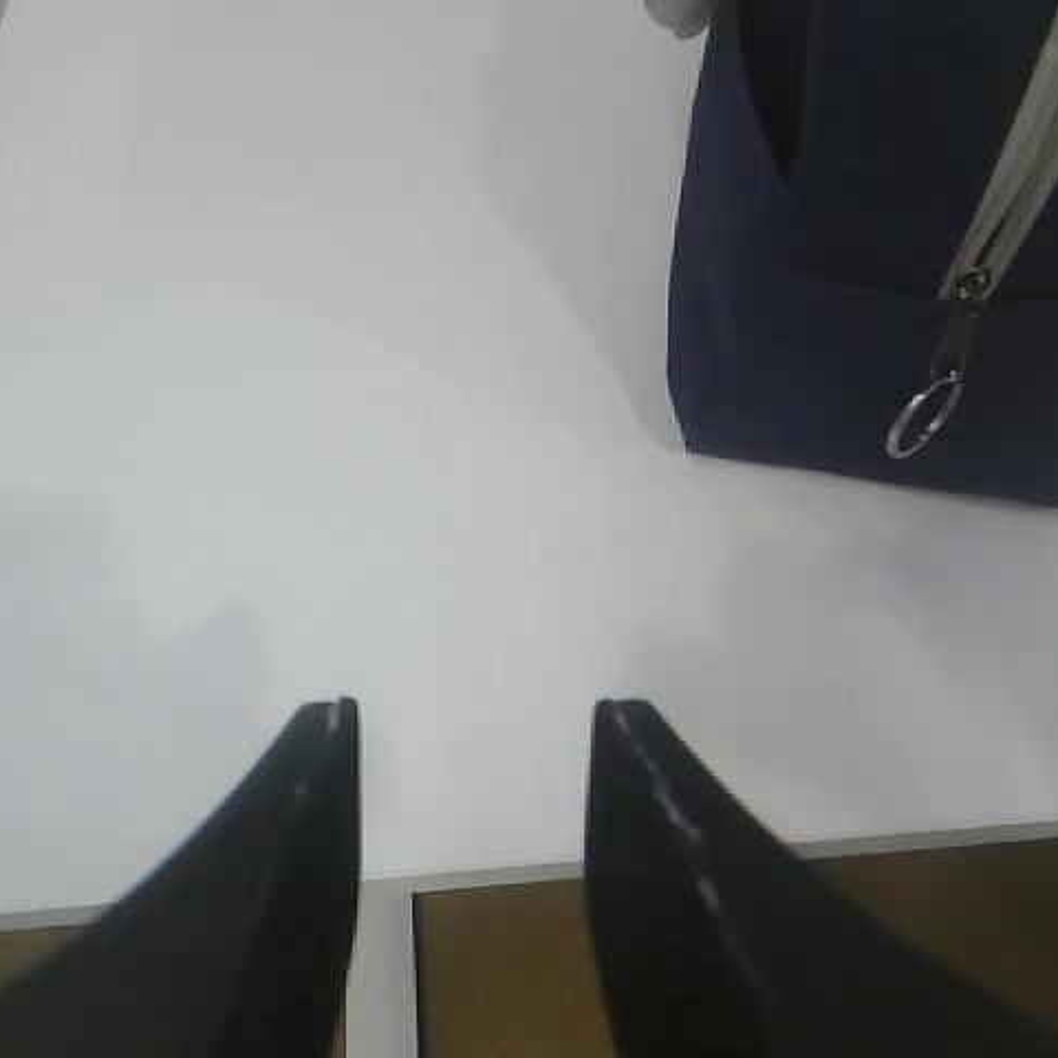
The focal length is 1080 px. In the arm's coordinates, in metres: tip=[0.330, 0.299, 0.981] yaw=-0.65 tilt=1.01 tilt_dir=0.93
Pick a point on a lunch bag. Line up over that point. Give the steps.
Lunch bag: at (898, 243)
Going straight down, the gripper lands: below the picture
Gap right in the picture: about 0.125 m
Gap up in the picture: about 0.204 m
Picture right, in the arm's axes = (cos(yaw), sin(yaw)) = (cos(-0.65), sin(-0.65)) = (0.796, -0.605)
Picture up, in the arm's axes = (-sin(yaw), cos(yaw)) = (0.605, 0.796)
Move = gap right * picture right + gap up * picture up = 0.125 * (0.796, -0.605) + 0.204 * (0.605, 0.796) = (0.223, 0.087) m
Goal = tip + move = (0.330, 0.299) + (0.223, 0.087) = (0.553, 0.386) m
Distance to move = sqrt(0.223^2 + 0.087^2) = 0.239 m
Lined up to begin with (within 0.02 m)? 0.239 >= 0.02, so no
